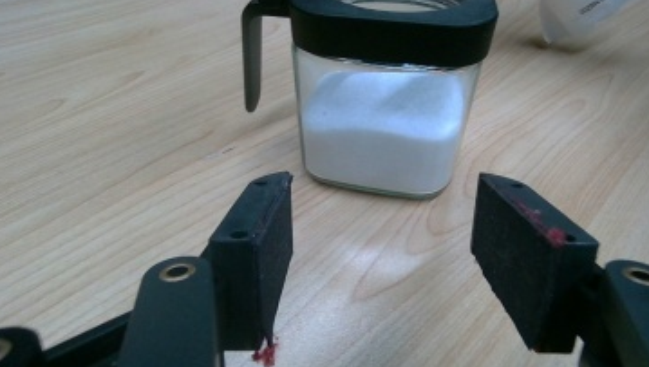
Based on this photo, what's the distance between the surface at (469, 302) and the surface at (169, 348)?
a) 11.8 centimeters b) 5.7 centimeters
a) 11.8 centimeters

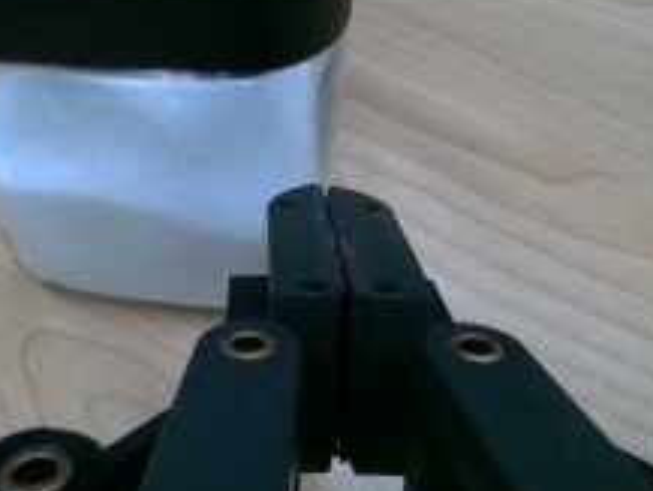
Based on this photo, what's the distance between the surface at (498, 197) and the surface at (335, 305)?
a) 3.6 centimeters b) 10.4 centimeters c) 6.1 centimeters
b) 10.4 centimeters

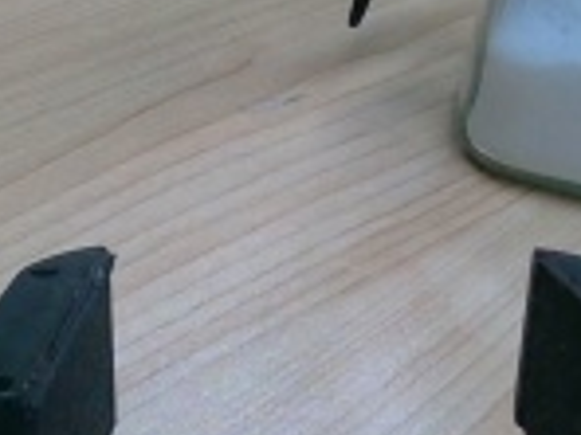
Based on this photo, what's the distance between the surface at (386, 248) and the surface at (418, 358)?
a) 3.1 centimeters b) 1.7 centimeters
a) 3.1 centimeters

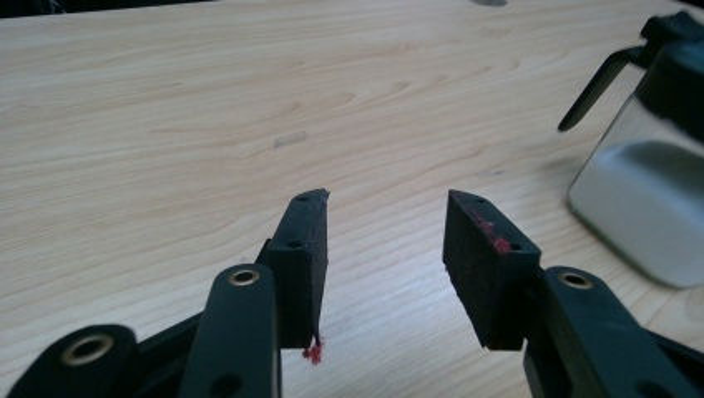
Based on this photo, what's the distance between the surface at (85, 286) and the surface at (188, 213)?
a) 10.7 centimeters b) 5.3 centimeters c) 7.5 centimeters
b) 5.3 centimeters

